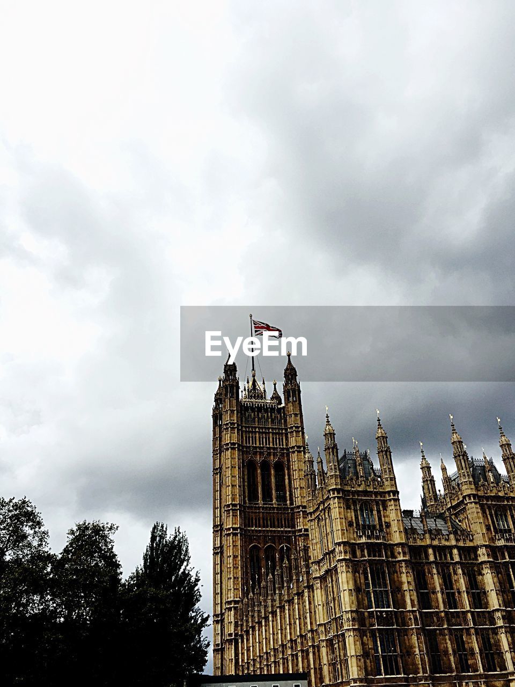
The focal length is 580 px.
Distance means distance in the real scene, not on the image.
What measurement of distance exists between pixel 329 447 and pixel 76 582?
27.2 meters

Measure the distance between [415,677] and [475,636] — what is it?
24.8 feet

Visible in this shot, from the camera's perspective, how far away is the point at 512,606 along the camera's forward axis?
52.0 m

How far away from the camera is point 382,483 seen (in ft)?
177

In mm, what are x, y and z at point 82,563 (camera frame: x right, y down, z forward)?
(-11115, 14018, 36656)

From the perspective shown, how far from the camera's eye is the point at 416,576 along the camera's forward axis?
51406mm

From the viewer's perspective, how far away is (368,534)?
50.9m

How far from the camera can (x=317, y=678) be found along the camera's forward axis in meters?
53.0

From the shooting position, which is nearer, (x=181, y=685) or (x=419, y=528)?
(x=181, y=685)

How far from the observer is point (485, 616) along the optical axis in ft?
168

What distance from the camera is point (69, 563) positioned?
3625 cm

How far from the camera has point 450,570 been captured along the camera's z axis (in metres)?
52.7

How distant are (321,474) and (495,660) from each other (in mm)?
21330

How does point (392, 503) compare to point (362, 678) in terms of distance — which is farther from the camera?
point (392, 503)

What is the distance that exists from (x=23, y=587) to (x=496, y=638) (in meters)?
40.0

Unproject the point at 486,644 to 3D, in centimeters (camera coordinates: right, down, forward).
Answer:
(1983, 2606, 4991)

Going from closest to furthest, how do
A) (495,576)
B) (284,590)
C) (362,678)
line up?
1. (362,678)
2. (495,576)
3. (284,590)

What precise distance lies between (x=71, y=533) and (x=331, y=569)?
23848 millimetres

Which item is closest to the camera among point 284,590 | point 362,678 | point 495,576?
point 362,678

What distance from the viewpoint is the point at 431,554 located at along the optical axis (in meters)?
52.4

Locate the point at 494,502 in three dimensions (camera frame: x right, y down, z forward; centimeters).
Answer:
(2329, 1561, 5650)

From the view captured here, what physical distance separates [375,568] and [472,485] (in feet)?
45.5

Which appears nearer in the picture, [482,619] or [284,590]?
[482,619]
